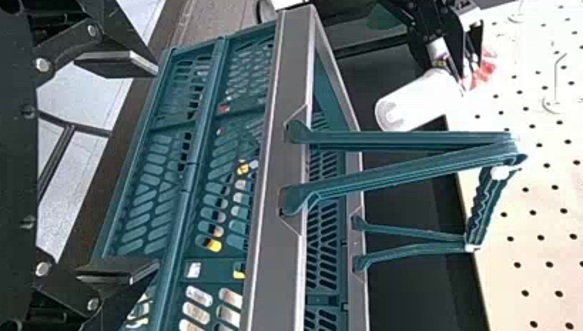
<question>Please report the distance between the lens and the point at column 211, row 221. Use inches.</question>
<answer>7.9</answer>
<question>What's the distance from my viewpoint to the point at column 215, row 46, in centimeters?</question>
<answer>26.7</answer>
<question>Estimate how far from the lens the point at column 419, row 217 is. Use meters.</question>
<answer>0.417</answer>
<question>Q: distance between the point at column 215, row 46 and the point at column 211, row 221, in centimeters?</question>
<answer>15.4</answer>
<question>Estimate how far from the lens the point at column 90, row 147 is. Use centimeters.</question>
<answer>109.6</answer>
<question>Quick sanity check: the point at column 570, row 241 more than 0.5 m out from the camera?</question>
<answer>No</answer>
